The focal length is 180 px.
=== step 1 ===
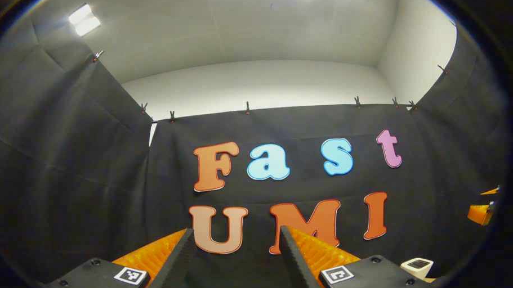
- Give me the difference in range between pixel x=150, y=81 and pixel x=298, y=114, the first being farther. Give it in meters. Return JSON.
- {"estimate_m": 1.25}
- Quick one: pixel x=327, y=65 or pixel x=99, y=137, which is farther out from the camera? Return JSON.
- {"estimate": "pixel x=327, y=65"}
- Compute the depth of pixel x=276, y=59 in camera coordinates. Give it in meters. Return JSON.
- {"estimate_m": 2.28}
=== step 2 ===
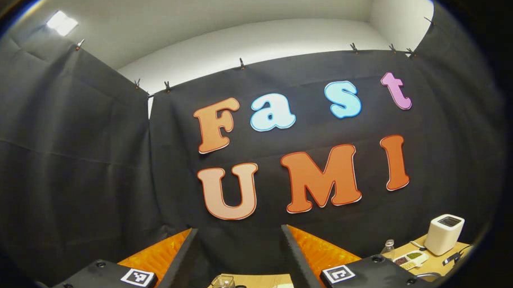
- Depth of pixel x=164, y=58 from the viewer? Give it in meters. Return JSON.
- {"estimate_m": 1.94}
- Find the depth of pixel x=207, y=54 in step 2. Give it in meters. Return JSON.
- {"estimate_m": 1.81}
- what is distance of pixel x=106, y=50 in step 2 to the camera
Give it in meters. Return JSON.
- {"estimate_m": 1.50}
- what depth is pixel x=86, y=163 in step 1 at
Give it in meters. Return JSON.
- {"estimate_m": 0.45}
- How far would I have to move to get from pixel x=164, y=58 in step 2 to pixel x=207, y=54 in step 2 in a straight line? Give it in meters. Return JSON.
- {"estimate_m": 0.70}
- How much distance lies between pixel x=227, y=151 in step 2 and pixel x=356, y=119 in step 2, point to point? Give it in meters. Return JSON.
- {"estimate_m": 0.60}
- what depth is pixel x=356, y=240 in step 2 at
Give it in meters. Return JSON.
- {"estimate_m": 0.56}
